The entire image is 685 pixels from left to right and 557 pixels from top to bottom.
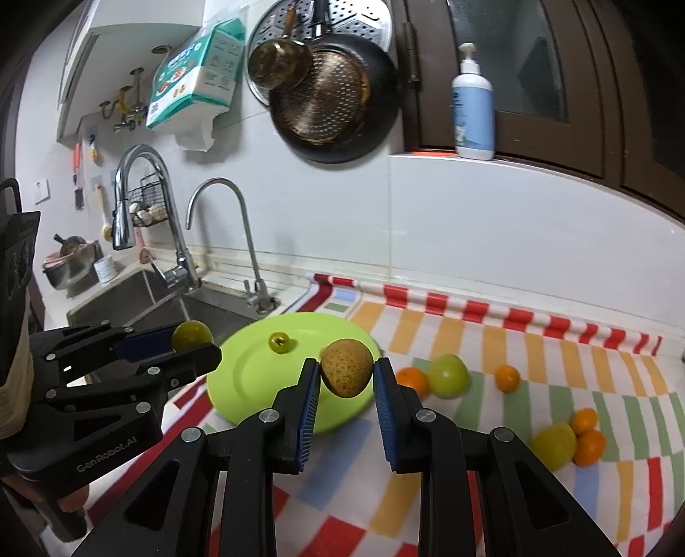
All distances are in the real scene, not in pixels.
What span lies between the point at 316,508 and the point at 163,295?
666 mm

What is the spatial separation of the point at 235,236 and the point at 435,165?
47.2 centimetres

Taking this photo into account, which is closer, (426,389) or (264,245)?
(426,389)

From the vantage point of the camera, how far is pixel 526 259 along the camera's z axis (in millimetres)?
328

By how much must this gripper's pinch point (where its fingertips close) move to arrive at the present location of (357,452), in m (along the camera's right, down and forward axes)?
(0.010, 0.117, 0.096)

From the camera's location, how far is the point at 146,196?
2.348 feet

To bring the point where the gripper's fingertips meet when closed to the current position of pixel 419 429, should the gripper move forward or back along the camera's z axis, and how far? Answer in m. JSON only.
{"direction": "back", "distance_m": 0.060}

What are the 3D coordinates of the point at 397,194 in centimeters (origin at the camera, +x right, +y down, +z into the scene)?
(7.8, -15.3, 37.8)

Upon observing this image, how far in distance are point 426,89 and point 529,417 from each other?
496 millimetres

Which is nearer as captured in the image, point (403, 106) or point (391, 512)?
point (391, 512)

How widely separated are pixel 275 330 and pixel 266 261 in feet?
0.761

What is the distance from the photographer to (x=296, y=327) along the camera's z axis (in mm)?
392

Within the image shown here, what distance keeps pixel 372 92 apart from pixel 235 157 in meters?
0.335

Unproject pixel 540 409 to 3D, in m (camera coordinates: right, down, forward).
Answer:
(0.231, 0.137, 0.230)

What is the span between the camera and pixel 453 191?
337 mm

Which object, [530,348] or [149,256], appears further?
[149,256]

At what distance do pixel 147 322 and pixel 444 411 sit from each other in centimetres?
62.1

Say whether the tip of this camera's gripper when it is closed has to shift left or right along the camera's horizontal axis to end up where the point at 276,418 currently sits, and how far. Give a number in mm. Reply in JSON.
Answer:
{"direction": "left", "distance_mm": 22}

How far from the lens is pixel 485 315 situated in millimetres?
378

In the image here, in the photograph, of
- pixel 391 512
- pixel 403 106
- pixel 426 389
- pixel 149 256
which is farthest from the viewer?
pixel 149 256

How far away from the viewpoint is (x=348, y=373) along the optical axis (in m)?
0.110

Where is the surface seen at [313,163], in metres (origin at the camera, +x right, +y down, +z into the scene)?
(-0.056, -0.226, 0.410)

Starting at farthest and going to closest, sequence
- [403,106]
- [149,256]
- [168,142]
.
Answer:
[149,256] > [168,142] > [403,106]

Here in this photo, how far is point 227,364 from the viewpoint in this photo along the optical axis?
0.317m

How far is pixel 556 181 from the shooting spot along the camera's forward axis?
0.832 feet

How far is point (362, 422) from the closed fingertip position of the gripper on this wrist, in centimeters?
16.1

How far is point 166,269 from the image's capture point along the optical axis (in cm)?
73.2
